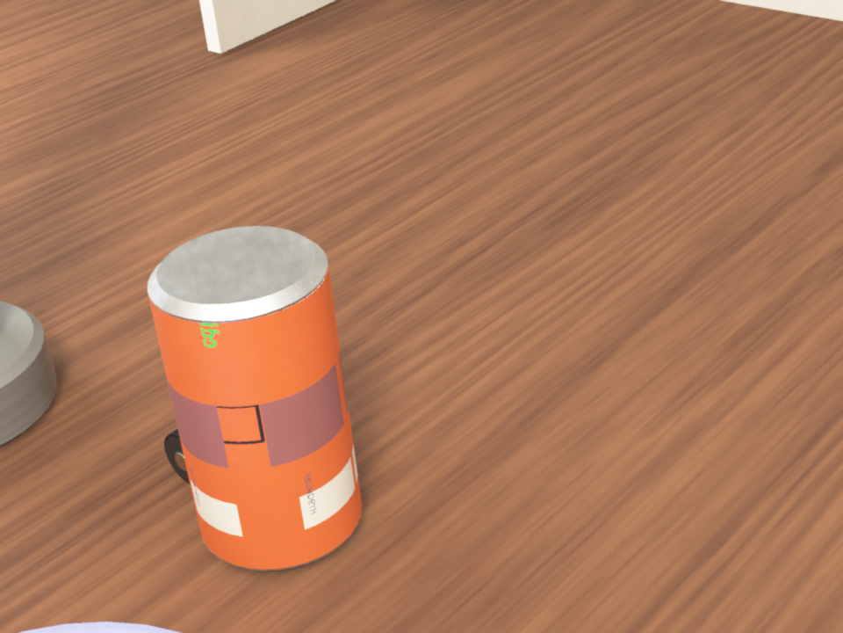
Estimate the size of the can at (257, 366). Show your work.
Actual size ≈ 13.3 cm
Edges: (227, 228), (301, 566)
Size in the image = √((301 - 227)² + (566 - 228)²) = 346 px
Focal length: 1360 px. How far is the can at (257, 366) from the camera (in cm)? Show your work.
Distance from the camera = focal length × actual size / size in the image = 1360 × 13.3 / 346 = 52.3 cm
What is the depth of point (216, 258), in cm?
49.8
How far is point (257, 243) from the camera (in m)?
0.50
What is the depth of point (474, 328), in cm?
67.2
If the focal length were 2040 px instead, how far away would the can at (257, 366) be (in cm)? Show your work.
Distance from the camera = focal length × actual size / size in the image = 2040 × 13.3 / 346 = 78.4 cm
